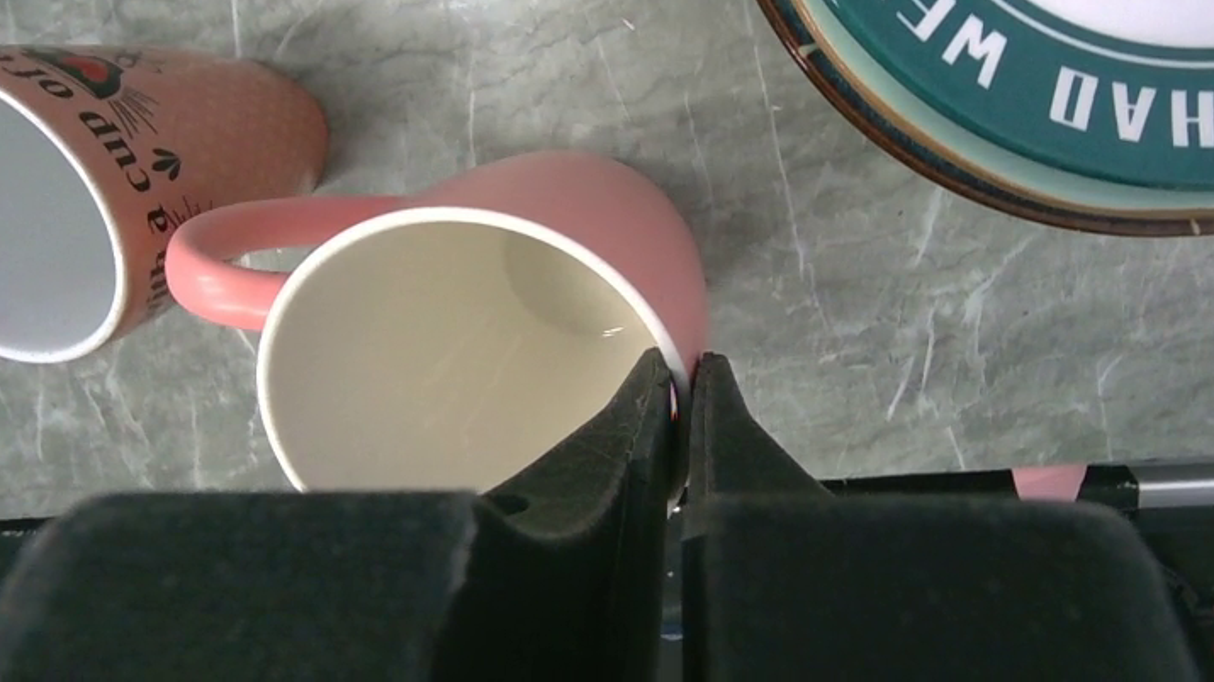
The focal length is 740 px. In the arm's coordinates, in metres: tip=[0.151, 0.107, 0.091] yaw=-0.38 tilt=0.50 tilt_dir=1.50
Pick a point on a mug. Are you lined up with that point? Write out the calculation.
Mug: at (457, 343)
Going straight down, the gripper lands at: (741, 227)
Error right in the image ≈ -0.065 m
Error up in the image ≈ -0.014 m
Image right, in the arm's axes = (cos(yaw), sin(yaw)) = (cos(-0.38), sin(-0.38)) = (0.929, -0.371)
Image up, in the arm's axes = (-sin(yaw), cos(yaw)) = (0.371, 0.929)
Move = error right × image right + error up × image up = -0.065 × (0.929, -0.371) + (-0.014) × (0.371, 0.929) = (-0.066, 0.011) m
New position = tip + move = (0.151, 0.107) + (-0.066, 0.011) = (0.085, 0.118) m
Distance to move = √((-0.066)² + 0.011²) = 0.067 m
Lined up (within 0.02 m)? 0.067 ≥ 0.02, so no
